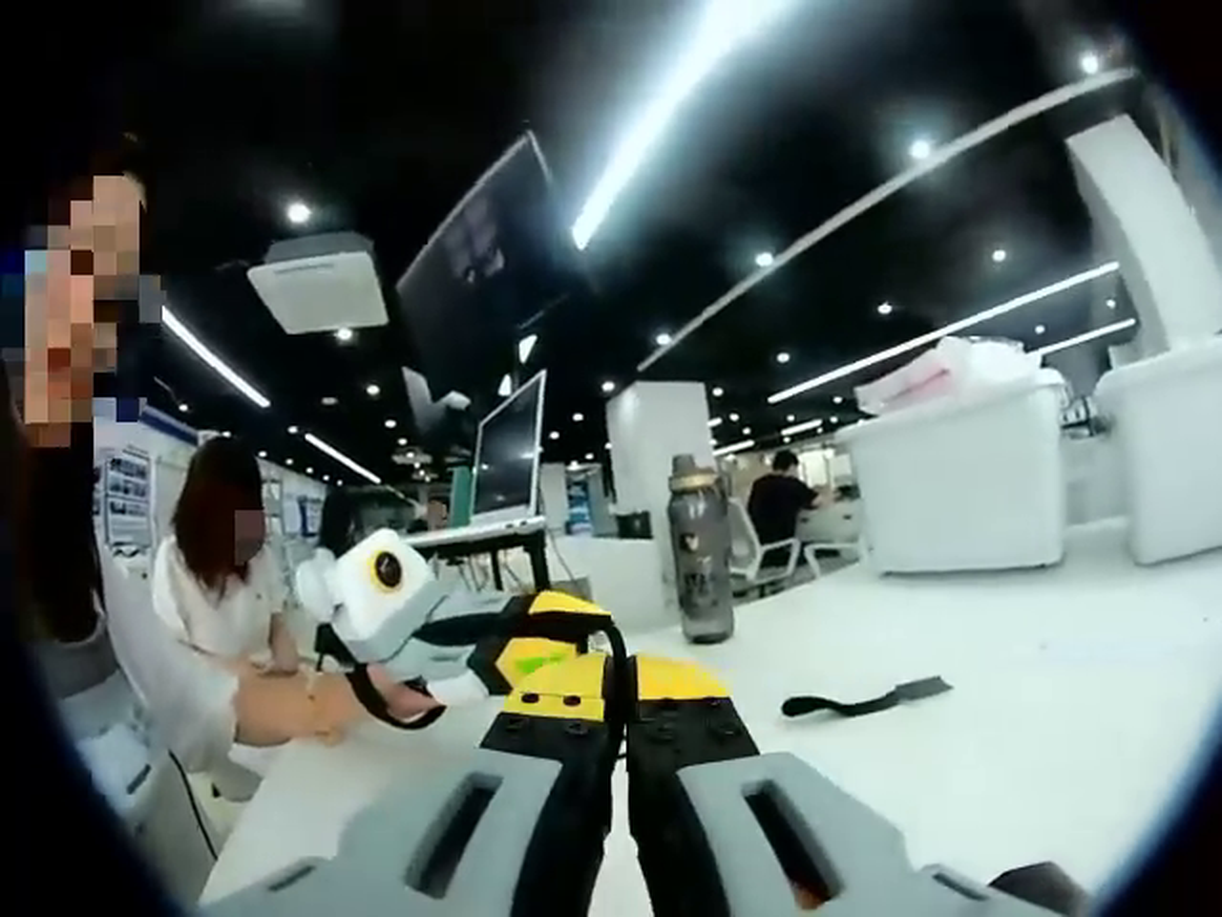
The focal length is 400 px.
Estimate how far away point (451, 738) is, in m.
0.252
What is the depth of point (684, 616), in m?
0.484
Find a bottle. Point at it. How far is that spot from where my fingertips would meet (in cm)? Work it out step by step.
Where the fingertips would meet: pixel (664, 623), depth ≈ 12.8 cm
Bottle: pixel (701, 549), depth ≈ 47.1 cm
Forward = object depth − fingertip depth = 47.1 − 12.8 = 34.3 cm
Right of the fingertips ≈ 7.3 cm
Down from the fingertips ≈ 5.2 cm
Straight-line distance = √(forward² + right² + down²) = √(34.3² + 7.3² + 5.2²) = 35.5 cm
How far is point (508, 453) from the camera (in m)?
0.715
